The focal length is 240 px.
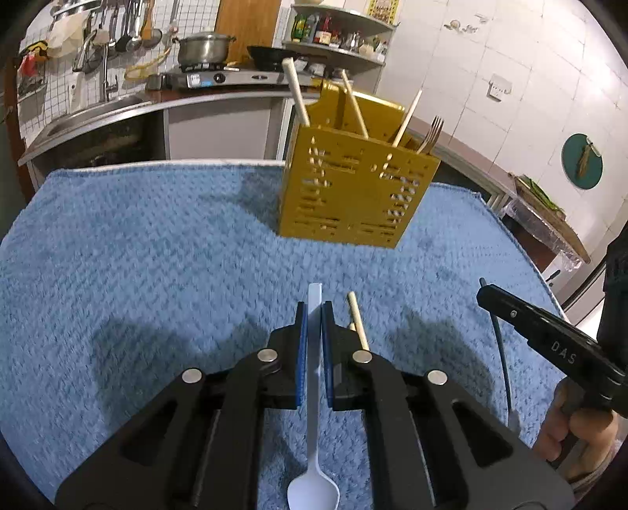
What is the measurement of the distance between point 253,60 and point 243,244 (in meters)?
1.307

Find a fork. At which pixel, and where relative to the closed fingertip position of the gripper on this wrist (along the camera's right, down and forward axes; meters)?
[430,133], offset (0.135, -0.169, 0.103)

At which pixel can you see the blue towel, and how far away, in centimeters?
(157,254), 21.3 centimeters

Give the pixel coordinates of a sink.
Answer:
[90,118]

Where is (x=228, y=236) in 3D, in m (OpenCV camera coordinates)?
(-0.093, -0.015, 0.252)

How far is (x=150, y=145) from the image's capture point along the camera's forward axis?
30.61 inches

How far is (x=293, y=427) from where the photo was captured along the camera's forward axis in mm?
139

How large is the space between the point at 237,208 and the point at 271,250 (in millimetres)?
81

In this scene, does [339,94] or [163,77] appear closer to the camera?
[339,94]

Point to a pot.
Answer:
[204, 50]

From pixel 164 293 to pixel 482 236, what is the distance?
0.534 m

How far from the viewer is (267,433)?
131mm

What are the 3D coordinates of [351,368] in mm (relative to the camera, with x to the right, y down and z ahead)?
(12, 37, 70)

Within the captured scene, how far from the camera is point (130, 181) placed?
11.09 inches

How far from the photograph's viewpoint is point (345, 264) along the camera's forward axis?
0.265m

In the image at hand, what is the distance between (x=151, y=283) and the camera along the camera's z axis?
18.9 centimetres

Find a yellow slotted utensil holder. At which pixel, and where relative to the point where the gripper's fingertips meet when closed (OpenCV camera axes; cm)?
(353, 196), offset (4.2, -9.0, 11.3)

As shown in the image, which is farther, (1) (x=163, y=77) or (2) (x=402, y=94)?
(2) (x=402, y=94)

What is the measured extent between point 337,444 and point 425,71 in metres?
1.872

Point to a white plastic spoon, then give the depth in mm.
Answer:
(314, 392), 110 mm

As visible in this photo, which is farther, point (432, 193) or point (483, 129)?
point (483, 129)

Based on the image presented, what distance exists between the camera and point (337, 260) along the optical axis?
0.267 meters

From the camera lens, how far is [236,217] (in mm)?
277
